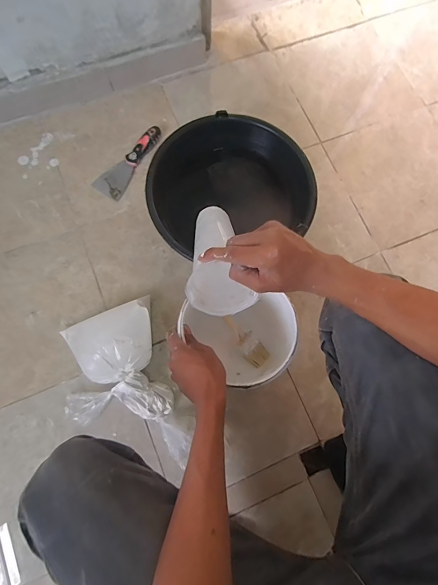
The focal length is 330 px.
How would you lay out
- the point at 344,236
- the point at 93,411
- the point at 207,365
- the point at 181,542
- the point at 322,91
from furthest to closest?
the point at 322,91 → the point at 344,236 → the point at 93,411 → the point at 207,365 → the point at 181,542

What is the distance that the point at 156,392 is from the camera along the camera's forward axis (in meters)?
0.61

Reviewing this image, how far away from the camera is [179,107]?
31.08 inches

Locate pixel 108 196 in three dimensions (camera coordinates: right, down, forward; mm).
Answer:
(-243, -211, 729)

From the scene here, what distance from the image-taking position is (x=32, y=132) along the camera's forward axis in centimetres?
74.8

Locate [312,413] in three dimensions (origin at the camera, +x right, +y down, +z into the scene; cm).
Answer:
(18.4, 23.7, 65.0)

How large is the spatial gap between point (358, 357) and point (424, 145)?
0.66m

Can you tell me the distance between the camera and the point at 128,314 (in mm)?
612

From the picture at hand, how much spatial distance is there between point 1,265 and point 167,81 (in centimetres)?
56.9

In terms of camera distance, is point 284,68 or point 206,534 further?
point 284,68

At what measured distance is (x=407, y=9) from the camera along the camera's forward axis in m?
0.88

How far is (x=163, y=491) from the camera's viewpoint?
38.0 cm

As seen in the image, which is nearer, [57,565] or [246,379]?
[57,565]

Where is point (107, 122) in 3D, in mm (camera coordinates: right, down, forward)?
(-260, -398, 774)

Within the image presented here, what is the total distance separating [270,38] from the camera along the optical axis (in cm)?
84.4

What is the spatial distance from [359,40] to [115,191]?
728 mm

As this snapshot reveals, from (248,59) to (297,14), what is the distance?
0.20 meters

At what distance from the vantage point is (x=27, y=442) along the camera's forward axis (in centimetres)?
59.9

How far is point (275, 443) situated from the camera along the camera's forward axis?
631 mm

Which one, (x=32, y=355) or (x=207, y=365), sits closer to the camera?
(x=207, y=365)

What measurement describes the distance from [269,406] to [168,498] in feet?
1.02

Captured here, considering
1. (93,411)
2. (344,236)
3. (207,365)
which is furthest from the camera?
(344,236)

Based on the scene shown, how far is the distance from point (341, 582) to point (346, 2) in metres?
1.23
